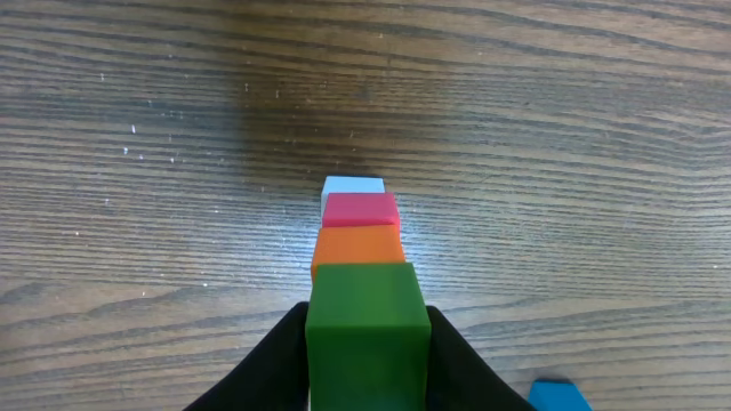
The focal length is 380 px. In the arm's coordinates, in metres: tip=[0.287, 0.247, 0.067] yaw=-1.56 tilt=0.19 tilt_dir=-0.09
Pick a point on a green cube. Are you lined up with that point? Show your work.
Green cube: pixel (368, 320)
Where the gripper would land: (364, 324)
Offset right in the image ≈ 0.000 m
Offset up in the image ≈ 0.015 m
Image right, in the arm's axes = (cos(yaw), sin(yaw)) = (cos(-1.56), sin(-1.56)) = (0.011, -1.000)
Image up, in the arm's axes = (-sin(yaw), cos(yaw)) = (1.000, 0.011)
Move = offset right × image right + offset up × image up = 0.000 × (0.011, -1.000) + 0.015 × (1.000, 0.011) = (0.015, 0.000) m
Goal = tip + move = (0.287, 0.247) + (0.015, 0.000) = (0.302, 0.247) m
Length of the move = √(0.015² + 0.000²) = 0.015 m
Lined up (within 0.02 m)? 0.015 < 0.02, so yes
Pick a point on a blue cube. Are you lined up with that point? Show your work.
Blue cube: pixel (560, 395)
Where the gripper would land: (364, 324)
Offset right in the image ≈ 0.111 m
Offset up in the image ≈ -0.100 m
Image right, in the arm's axes = (cos(yaw), sin(yaw)) = (cos(-1.56), sin(-1.56)) = (0.011, -1.000)
Image up, in the arm's axes = (-sin(yaw), cos(yaw)) = (1.000, 0.011)
Move = offset right × image right + offset up × image up = 0.111 × (0.011, -1.000) + (-0.100) × (1.000, 0.011) = (-0.099, -0.112) m
Goal = tip + move = (0.287, 0.247) + (-0.099, -0.112) = (0.188, 0.135) m
Length of the move = √((-0.099)² + (-0.112)²) = 0.149 m
Lined up (within 0.02 m)? 0.149 ≥ 0.02, so no
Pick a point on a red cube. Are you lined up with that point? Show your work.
Red cube: pixel (362, 208)
Where the gripper would land: (364, 324)
Offset right in the image ≈ -0.001 m
Offset up in the image ≈ 0.022 m
Image right, in the arm's axes = (cos(yaw), sin(yaw)) = (cos(-1.56), sin(-1.56)) = (0.011, -1.000)
Image up, in the arm's axes = (-sin(yaw), cos(yaw)) = (1.000, 0.011)
Move = offset right × image right + offset up × image up = -0.001 × (0.011, -1.000) + 0.022 × (1.000, 0.011) = (0.022, 0.001) m
Goal = tip + move = (0.287, 0.247) + (0.022, 0.001) = (0.309, 0.248) m
Length of the move = √(0.022² + 0.001²) = 0.022 m
Lined up (within 0.02 m)? 0.022 ≥ 0.02, so no
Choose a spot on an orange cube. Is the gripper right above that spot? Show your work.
Orange cube: pixel (356, 244)
Where the gripper would land: (364, 324)
Offset right in the image ≈ -0.003 m
Offset up in the image ≈ 0.017 m
Image right, in the arm's axes = (cos(yaw), sin(yaw)) = (cos(-1.56), sin(-1.56)) = (0.011, -1.000)
Image up, in the arm's axes = (-sin(yaw), cos(yaw)) = (1.000, 0.011)
Move = offset right × image right + offset up × image up = -0.003 × (0.011, -1.000) + 0.017 × (1.000, 0.011) = (0.017, 0.003) m
Goal = tip + move = (0.287, 0.247) + (0.017, 0.003) = (0.304, 0.250) m
Length of the move = √(0.017² + 0.003²) = 0.017 m
Lined up (within 0.02 m)? 0.017 < 0.02, so yes
